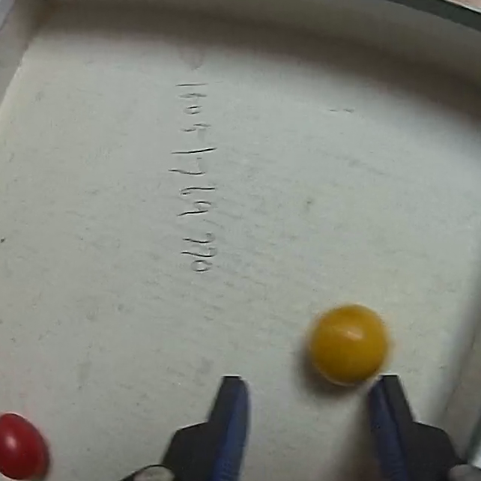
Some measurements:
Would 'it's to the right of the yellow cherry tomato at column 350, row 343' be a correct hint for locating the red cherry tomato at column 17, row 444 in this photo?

no

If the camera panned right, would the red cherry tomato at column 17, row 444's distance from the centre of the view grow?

yes

